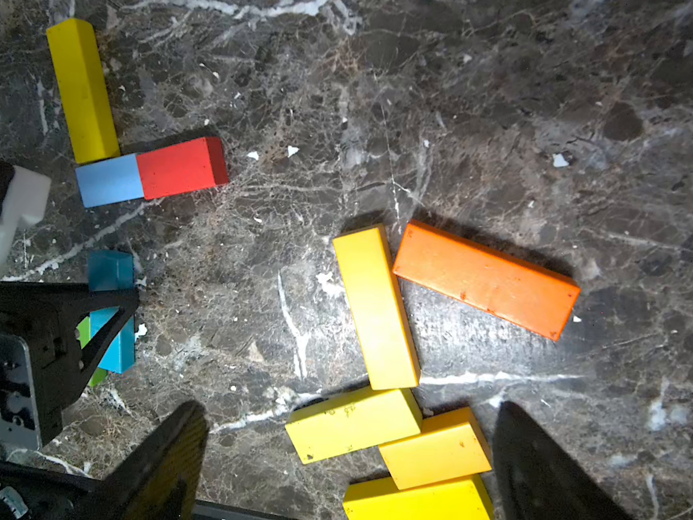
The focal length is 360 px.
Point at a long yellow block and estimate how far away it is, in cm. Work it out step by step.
Location: (81, 89)
Edges: (60, 95), (105, 85)
Size in the image = sqrt((105 - 60)**2 + (95 - 85)**2) = 46 px
Actual size ~ 3.3 cm
Distance from the camera = focal length * actual size / size in the image = 360 * 3.3 / 46 = 25.8 cm
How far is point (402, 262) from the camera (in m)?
0.20
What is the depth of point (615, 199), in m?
0.17
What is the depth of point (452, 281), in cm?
18.9
